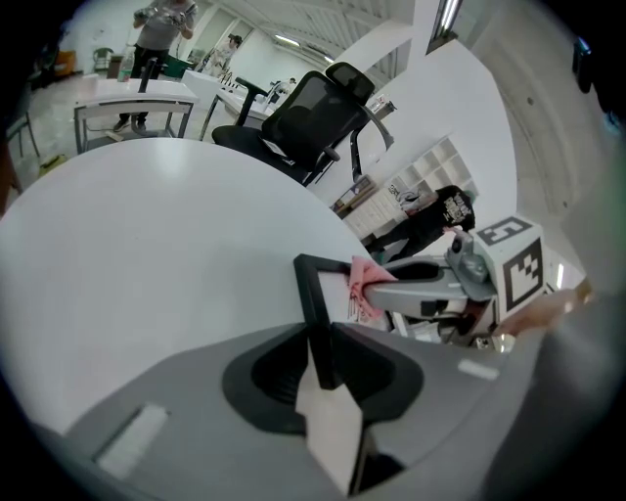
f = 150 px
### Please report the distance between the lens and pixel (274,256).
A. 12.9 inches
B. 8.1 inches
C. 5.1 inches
C

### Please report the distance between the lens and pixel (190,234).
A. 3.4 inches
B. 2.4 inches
A

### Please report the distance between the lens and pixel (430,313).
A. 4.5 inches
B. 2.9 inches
A

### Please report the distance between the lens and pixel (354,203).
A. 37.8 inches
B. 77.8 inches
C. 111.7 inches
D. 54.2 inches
B

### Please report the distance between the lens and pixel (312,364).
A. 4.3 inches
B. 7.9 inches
A

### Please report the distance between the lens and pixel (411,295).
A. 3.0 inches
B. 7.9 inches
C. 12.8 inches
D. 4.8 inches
D

